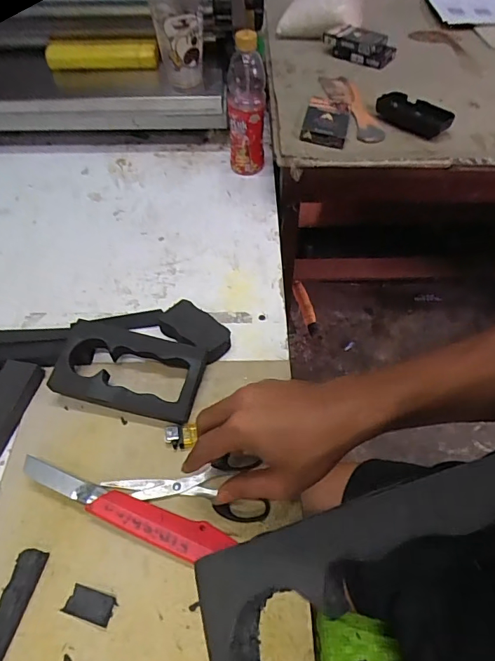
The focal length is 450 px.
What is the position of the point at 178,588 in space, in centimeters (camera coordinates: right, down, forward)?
(-5.7, 21.2, 36.8)

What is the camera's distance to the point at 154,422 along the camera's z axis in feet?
1.501

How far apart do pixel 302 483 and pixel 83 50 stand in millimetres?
845

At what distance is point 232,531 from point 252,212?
469 millimetres

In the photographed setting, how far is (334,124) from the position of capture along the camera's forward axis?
2.106 ft

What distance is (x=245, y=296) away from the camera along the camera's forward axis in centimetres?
57.5

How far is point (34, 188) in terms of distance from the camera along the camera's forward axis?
0.751 meters

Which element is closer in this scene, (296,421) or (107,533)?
(296,421)

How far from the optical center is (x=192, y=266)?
0.612m

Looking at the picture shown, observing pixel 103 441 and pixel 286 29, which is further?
pixel 286 29

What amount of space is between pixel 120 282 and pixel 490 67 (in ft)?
2.508

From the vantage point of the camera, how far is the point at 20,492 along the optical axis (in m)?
0.416

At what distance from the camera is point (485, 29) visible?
36.55 inches

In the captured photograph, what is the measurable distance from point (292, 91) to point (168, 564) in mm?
770

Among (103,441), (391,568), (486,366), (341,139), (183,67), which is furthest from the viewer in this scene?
(183,67)

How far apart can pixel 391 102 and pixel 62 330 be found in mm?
572

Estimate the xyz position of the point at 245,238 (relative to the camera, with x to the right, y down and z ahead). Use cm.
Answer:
(-0.3, -13.4, 65.5)

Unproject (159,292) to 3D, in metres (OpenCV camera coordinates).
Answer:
(-0.115, -0.049, 0.583)

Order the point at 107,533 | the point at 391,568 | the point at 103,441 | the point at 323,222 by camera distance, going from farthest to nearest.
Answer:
the point at 323,222 > the point at 103,441 > the point at 107,533 > the point at 391,568

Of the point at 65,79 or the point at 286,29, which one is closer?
the point at 65,79

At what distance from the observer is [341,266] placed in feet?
4.007

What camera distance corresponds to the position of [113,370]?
0.498 metres
